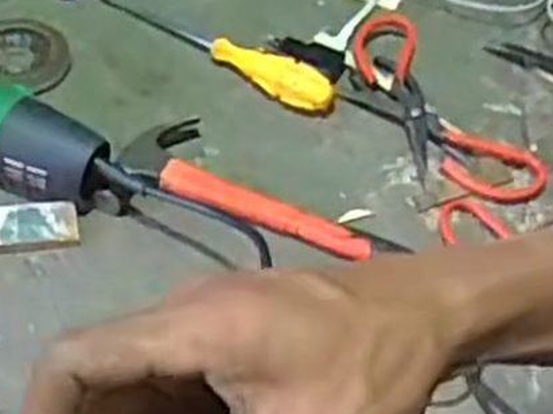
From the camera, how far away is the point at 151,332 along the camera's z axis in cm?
29.8

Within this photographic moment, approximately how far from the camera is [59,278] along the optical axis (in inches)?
25.82

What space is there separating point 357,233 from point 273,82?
15.6 cm

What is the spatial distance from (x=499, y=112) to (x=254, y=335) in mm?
564

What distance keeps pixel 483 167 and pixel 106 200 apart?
293 millimetres

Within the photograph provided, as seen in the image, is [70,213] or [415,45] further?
[415,45]

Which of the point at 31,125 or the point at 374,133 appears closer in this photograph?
the point at 31,125

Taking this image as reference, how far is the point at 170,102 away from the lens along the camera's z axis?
775mm

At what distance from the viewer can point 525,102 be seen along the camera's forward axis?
2.725 feet

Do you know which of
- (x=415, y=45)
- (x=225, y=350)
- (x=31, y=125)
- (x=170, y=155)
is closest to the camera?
(x=225, y=350)

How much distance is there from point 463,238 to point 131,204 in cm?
24.5

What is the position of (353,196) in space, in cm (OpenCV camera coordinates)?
(5.6, -0.8, 74.0)

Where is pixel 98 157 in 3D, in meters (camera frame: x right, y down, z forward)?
(-0.123, -0.034, 0.673)

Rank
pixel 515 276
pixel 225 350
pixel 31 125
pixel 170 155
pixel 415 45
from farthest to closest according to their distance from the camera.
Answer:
pixel 415 45
pixel 170 155
pixel 31 125
pixel 515 276
pixel 225 350

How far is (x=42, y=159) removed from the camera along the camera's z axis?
2.180ft

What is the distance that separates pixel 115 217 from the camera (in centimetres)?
69.2

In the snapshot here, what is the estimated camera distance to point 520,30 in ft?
2.909

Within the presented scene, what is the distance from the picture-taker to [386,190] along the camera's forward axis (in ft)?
2.463

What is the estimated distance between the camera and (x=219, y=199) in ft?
2.323

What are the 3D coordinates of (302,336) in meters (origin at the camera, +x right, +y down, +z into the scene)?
(0.007, 0.039, 0.301)

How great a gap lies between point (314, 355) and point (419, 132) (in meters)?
0.501

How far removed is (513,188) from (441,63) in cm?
13.6

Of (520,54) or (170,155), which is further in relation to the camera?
(520,54)
